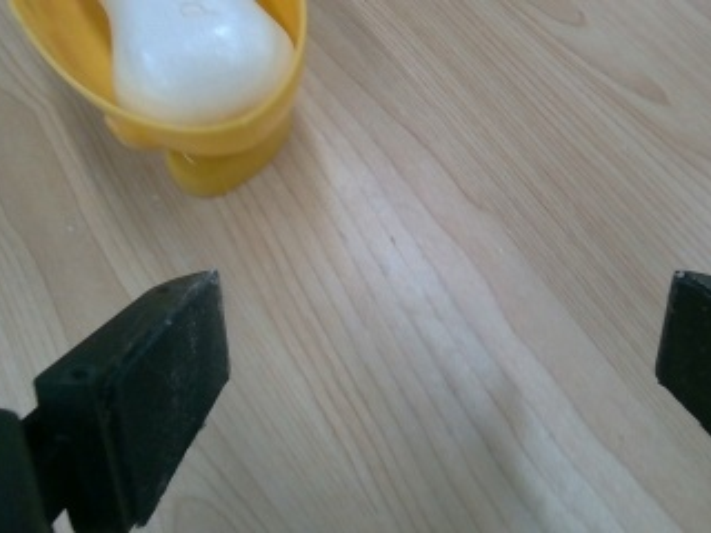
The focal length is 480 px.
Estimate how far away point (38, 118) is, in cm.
17.9
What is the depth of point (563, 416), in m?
0.149
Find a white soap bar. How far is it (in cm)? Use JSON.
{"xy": [203, 49], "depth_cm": 12.6}
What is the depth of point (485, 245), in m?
0.169
